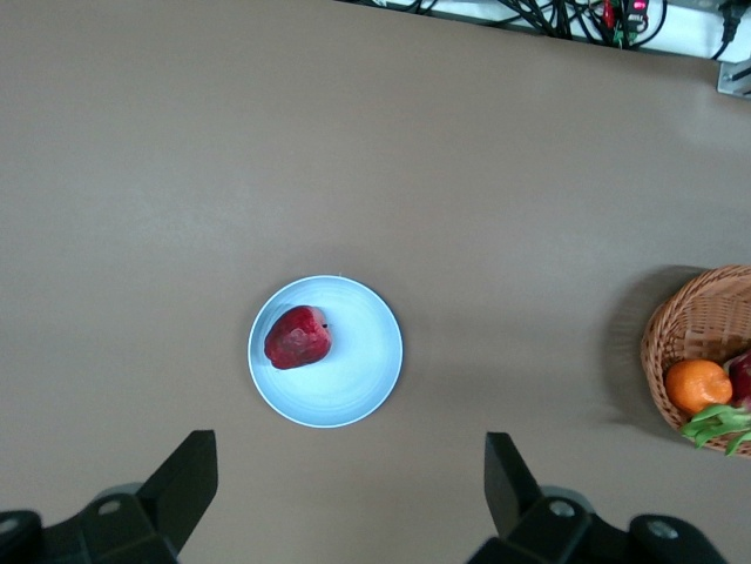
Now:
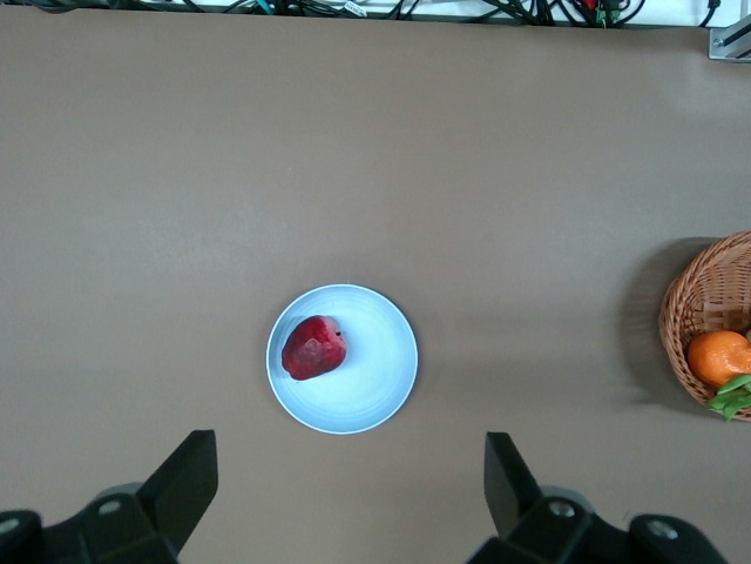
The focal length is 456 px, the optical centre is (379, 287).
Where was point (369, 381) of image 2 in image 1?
[350, 376]
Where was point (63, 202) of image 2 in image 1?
[51, 161]
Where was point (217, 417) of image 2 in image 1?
[193, 400]
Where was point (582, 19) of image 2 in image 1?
[600, 37]
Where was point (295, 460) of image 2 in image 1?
[267, 448]
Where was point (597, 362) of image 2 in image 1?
[578, 378]
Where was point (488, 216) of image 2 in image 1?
[487, 223]
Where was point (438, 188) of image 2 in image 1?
[439, 189]
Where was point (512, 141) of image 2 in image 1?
[518, 150]
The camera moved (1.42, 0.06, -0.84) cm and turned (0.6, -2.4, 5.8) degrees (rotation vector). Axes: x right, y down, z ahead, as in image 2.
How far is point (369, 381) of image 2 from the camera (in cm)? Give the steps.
In image 1: (350, 376)
Lens distortion: small
Without the rotation = (350, 376) rotated by (-0.6, 2.4, -5.8) degrees = (378, 382)
Shift in x = 378 − 369 = 9 px, too small to triangulate
Depth by eye ≈ 61.3 cm
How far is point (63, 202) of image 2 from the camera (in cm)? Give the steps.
In image 1: (51, 161)
Lens distortion: small
Without the rotation = (51, 161) rotated by (-0.6, 2.4, -5.8) degrees = (70, 201)
Shift in x = 70 − 63 = 7 px, too small to triangulate
Depth by eye ≈ 60.3 cm
